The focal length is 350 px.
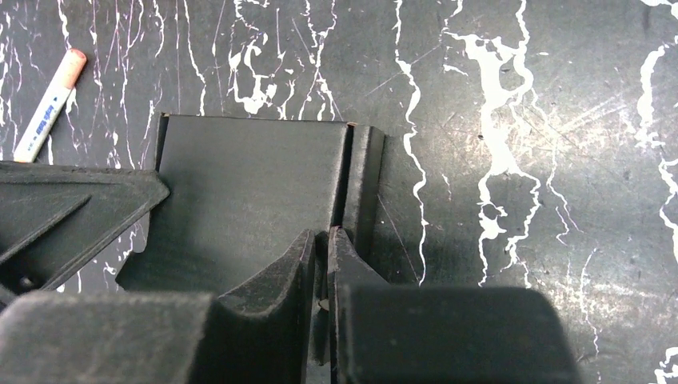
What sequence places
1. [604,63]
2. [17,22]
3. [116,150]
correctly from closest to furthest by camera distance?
[604,63] < [116,150] < [17,22]

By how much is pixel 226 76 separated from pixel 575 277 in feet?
0.69

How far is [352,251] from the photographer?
0.11 m

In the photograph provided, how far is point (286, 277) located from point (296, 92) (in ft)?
0.42

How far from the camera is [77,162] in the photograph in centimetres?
28.3

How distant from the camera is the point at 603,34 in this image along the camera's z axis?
0.13 m

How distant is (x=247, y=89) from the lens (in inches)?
8.11

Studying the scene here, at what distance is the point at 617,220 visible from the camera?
0.436 feet

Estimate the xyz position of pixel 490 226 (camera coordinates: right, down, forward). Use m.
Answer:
(0.067, 0.013, 0.152)

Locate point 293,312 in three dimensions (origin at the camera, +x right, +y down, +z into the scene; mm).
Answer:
(-10, 25, 73)

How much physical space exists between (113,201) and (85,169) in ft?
0.07

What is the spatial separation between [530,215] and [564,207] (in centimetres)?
1.3

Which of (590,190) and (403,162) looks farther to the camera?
(403,162)

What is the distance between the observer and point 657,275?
0.13m

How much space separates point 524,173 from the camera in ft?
0.48

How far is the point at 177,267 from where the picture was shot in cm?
18.0

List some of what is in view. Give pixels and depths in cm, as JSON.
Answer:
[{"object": "pen", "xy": [49, 107], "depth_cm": 28.3}]

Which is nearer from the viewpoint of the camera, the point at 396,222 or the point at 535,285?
the point at 535,285
